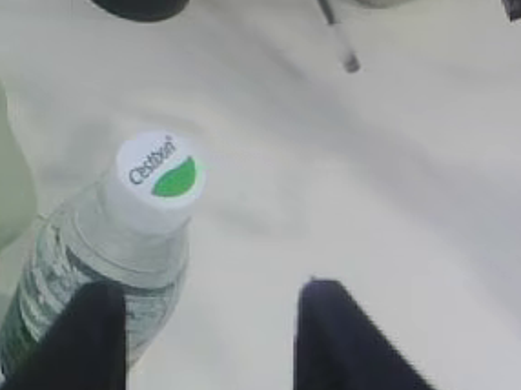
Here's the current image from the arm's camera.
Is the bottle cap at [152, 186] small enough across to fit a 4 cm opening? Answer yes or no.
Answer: Yes
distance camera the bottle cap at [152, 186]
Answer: 11.1 in
